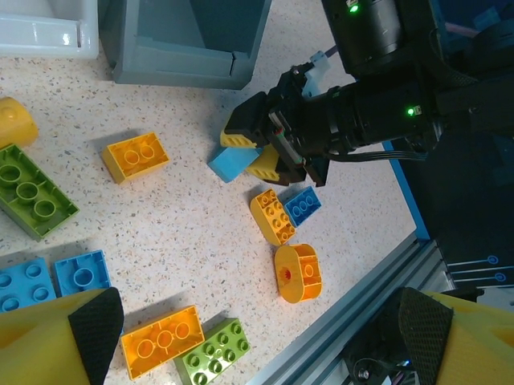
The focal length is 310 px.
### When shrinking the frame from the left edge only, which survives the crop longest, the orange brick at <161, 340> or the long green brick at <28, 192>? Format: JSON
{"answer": "the orange brick"}

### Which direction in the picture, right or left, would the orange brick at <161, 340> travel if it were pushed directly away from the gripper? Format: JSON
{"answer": "left"}

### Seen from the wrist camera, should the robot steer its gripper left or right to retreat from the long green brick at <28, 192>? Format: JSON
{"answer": "right"}

